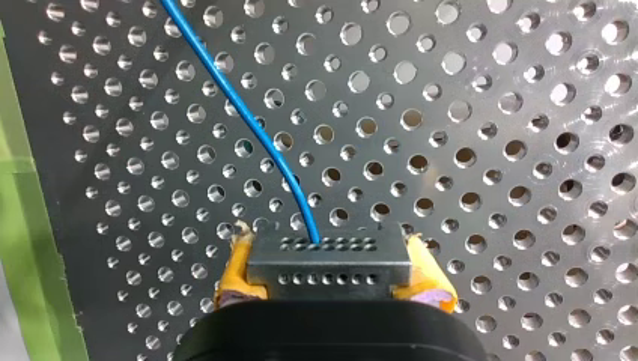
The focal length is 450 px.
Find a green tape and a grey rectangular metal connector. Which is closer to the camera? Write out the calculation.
Green tape: at (32, 259), depth ~ 26.2 cm
Grey rectangular metal connector: at (351, 266), depth ~ 11.2 cm
Depths: 11.2 < 26.2
Closer to the camera: grey rectangular metal connector
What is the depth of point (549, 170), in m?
0.193
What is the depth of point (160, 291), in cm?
24.9
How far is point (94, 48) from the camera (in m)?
0.221
